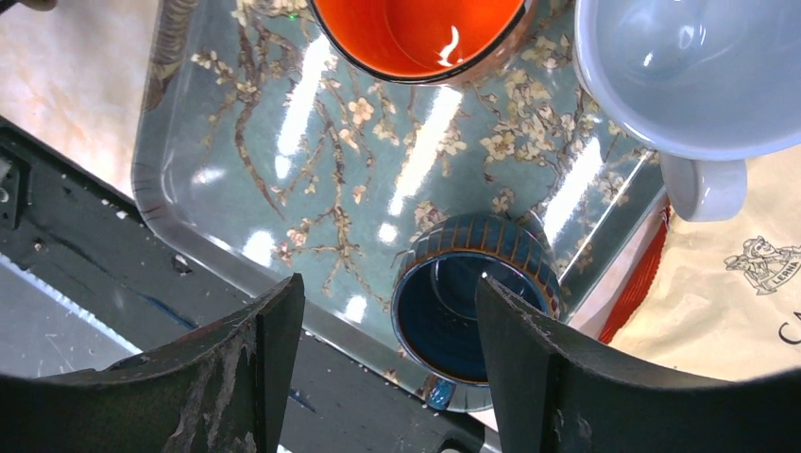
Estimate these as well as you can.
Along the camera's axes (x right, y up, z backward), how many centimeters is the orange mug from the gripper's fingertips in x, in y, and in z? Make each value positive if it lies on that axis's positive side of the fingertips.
(1.4, 12.2, -7.2)
